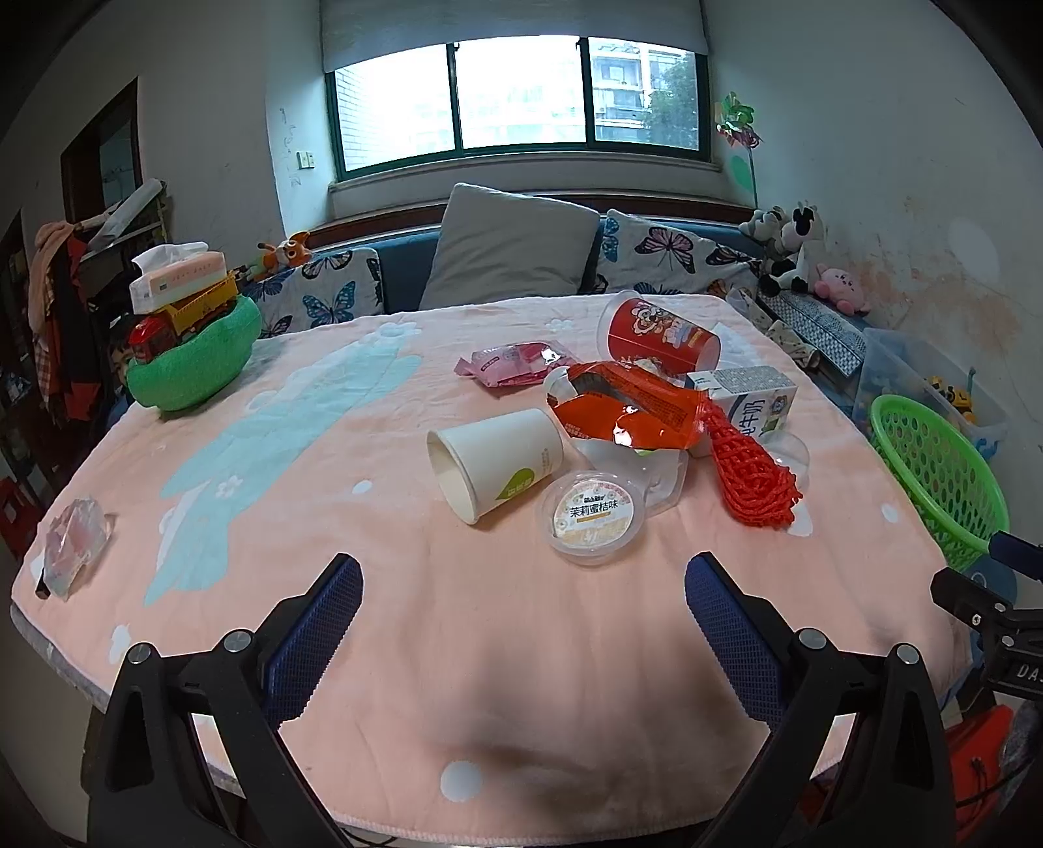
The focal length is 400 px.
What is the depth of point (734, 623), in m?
0.08
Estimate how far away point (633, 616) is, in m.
0.22
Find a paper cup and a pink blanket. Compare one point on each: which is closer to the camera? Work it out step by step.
Paper cup: at (483, 463), depth ≈ 26.2 cm
Pink blanket: at (505, 693), depth ≈ 18.7 cm
Depths: 18.7 < 26.2
Answer: pink blanket
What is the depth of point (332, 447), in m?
0.38
